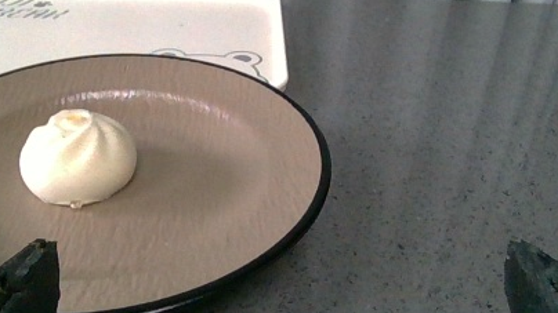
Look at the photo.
### Sideways, where's the beige plate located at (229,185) compared to the fingertips in meters?
left 0.006 m

### What is the depth gap between the gripper fingertips and the beige plate, along the approach direction only in meters?
around 0.162 m

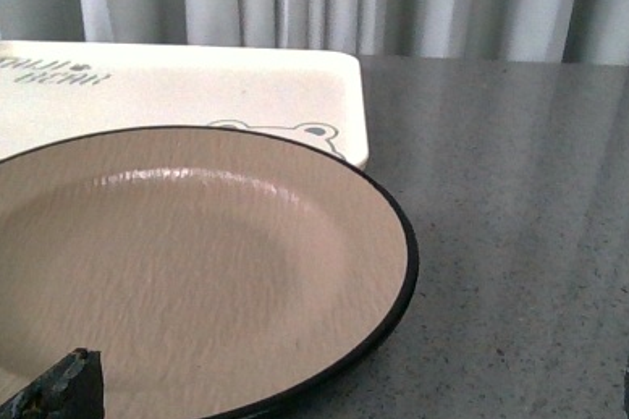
### Sideways, where's the beige plate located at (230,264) compared to the fingertips in meters?
left 0.040 m

### What is the depth gap between the gripper fingertips and the beige plate, along the approach direction only in meters?
around 0.178 m

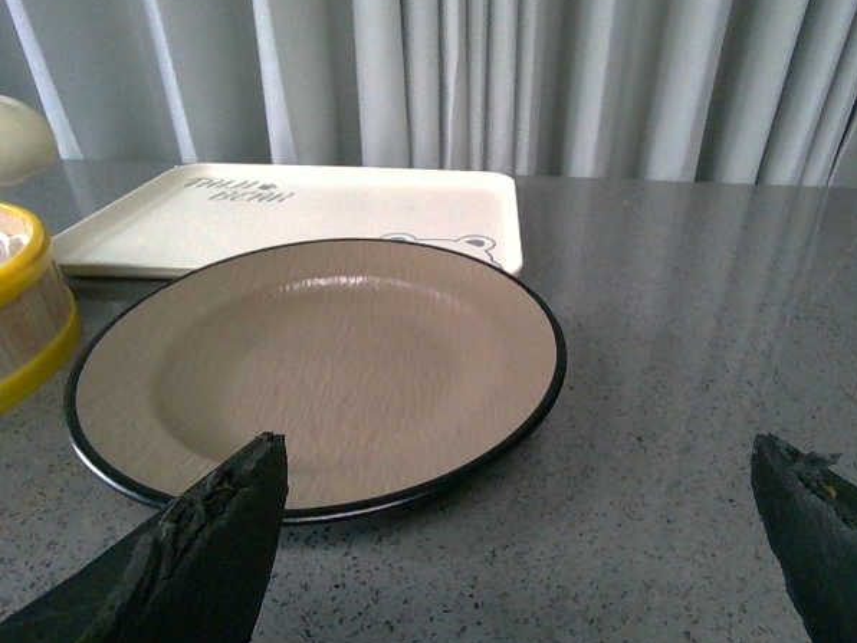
### Sideways, where's the beige plate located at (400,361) compared to the fingertips in meters?
left 0.041 m

### What is the depth gap between the gripper fingertips and the yellow-rimmed wooden steamer basket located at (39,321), along the approach direction only in meters?
around 0.200 m

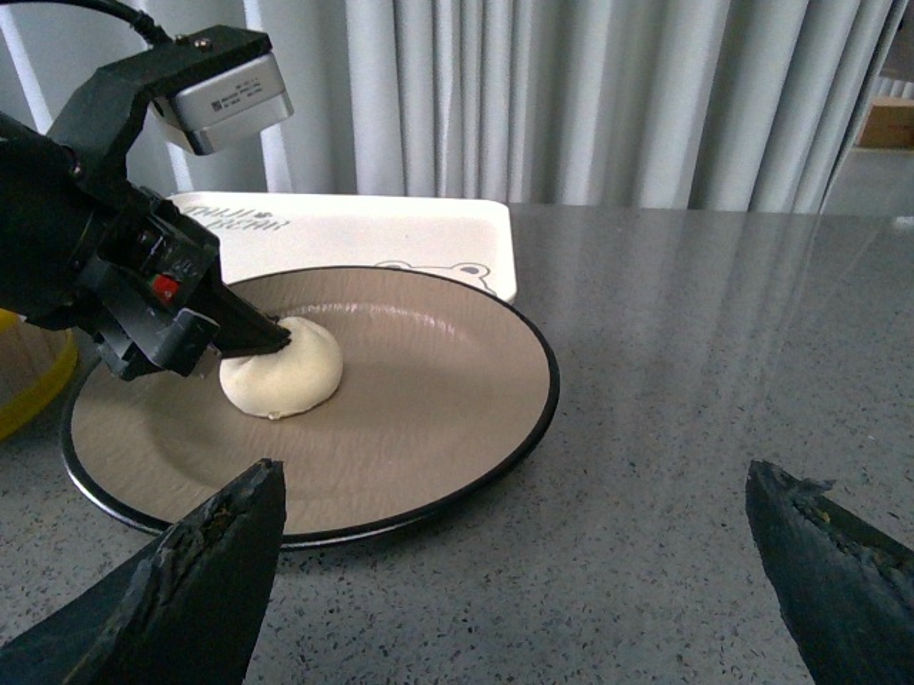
### Sideways, where's the yellow-rimmed wooden steamer basket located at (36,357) compared to the fingertips in meters?
left 0.247 m

### What is the depth gap between the gripper fingertips and the yellow-rimmed wooden steamer basket, along the approach direction only in meters?
around 0.197 m

